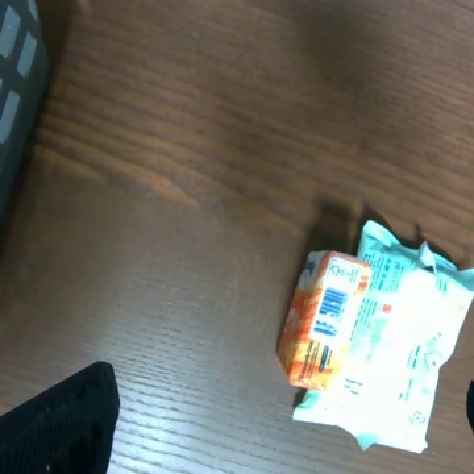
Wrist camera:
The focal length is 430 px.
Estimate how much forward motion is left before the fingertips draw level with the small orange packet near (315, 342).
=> 11.0 cm
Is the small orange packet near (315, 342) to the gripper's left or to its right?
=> Right
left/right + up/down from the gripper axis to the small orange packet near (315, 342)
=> Right by 1.4 cm / down by 7.9 cm
